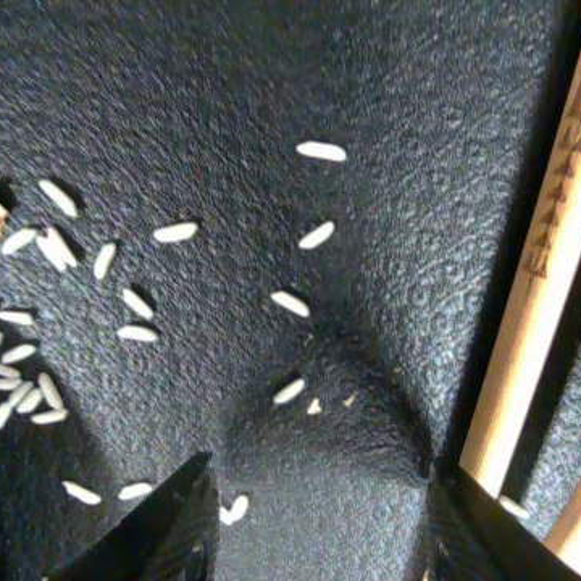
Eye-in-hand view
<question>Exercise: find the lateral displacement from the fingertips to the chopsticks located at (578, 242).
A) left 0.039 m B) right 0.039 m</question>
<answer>B</answer>
